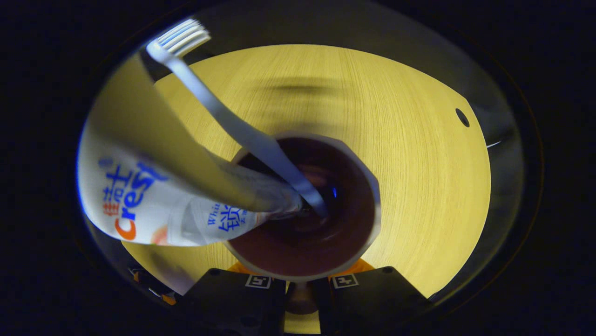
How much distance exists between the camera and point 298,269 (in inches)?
2.48

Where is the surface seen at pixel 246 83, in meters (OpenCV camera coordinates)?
(-0.085, -0.166, 0.194)

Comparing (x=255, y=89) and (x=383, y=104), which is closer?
(x=383, y=104)

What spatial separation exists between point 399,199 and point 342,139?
0.108 m

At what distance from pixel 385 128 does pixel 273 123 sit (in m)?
0.147

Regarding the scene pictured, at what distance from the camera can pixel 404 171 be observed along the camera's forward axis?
153 millimetres

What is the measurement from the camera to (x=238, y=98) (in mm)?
190

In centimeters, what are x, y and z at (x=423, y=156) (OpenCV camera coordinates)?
(17.4, -2.5, 15.3)

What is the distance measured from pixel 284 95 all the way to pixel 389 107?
15.4 cm

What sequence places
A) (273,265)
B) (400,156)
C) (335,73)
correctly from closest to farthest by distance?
(273,265)
(400,156)
(335,73)

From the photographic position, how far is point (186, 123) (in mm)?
192

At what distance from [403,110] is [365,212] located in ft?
0.671

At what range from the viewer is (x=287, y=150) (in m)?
0.086

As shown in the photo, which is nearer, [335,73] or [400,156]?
[400,156]

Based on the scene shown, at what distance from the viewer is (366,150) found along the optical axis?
16.2 centimetres

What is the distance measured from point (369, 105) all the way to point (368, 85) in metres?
0.051

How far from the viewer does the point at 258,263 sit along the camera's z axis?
6.1 cm

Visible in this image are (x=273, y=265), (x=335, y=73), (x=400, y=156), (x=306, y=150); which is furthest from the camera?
(x=335, y=73)

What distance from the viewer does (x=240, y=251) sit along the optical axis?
0.061m

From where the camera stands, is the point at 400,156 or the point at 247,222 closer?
the point at 247,222

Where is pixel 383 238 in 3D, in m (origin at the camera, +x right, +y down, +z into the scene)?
(0.104, 0.091, 0.142)

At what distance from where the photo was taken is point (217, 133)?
0.600 ft

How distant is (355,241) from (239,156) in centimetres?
7.8
